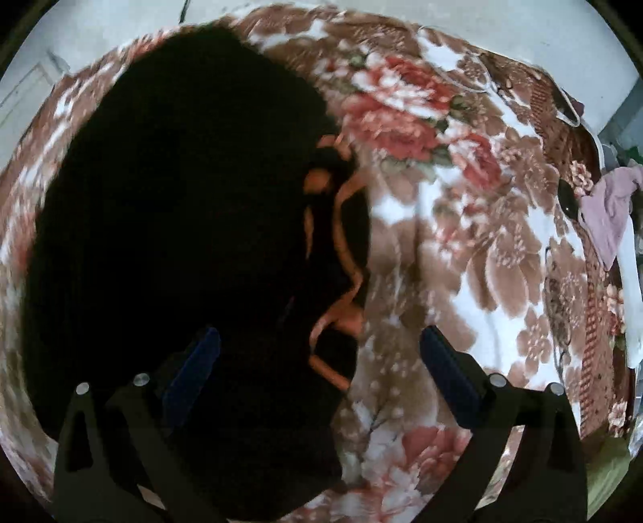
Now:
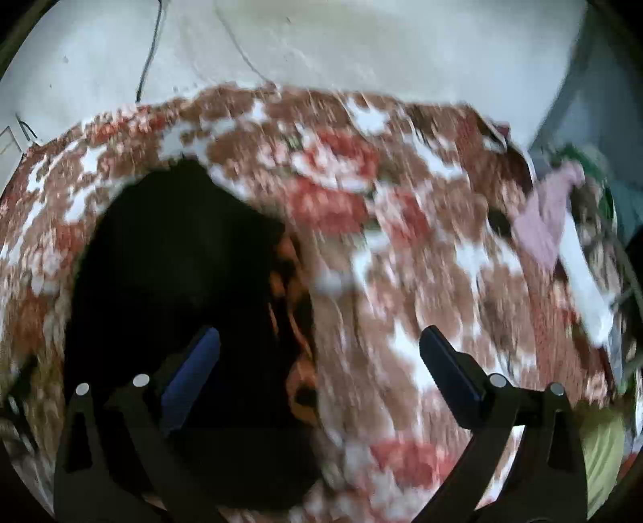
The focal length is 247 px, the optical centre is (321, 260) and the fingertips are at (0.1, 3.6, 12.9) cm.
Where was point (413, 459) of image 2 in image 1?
[447, 454]
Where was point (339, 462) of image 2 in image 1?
[360, 449]
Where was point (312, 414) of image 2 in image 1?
[344, 382]
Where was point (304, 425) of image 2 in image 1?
[329, 399]
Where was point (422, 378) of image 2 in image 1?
[480, 353]
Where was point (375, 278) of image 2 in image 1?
[445, 211]
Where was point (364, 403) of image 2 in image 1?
[409, 376]
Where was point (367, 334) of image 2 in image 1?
[426, 280]
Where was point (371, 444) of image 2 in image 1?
[405, 430]
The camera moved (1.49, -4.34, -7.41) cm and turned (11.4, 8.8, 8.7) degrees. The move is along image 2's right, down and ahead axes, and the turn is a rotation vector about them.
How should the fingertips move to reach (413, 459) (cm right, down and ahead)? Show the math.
In image 1: (447, 454)
Lens distortion: too large to triangulate
Depth ≈ 21.0 cm
Right of the camera ≈ 11.2 cm
Down from the camera ≈ 24.1 cm
Offset = (right, down, depth) − fingertips = (11.2, 24.1, 21.0) − (0.1, 3.6, 12.9) = (11.1, 20.5, 8.1) cm
Would the fingertips close on that exact spot? no
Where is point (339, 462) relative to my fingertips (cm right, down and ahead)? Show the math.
In image 1: (360, 449)
Lens distortion: too large to triangulate
Depth ≈ 20.6 cm
Right of the camera ≈ 2.0 cm
Down from the camera ≈ 22.5 cm
Offset = (right, down, depth) − fingertips = (2.0, 22.5, 20.6) − (0.1, 3.6, 12.9) = (1.9, 18.9, 7.7) cm
Would the fingertips close on that exact spot? no
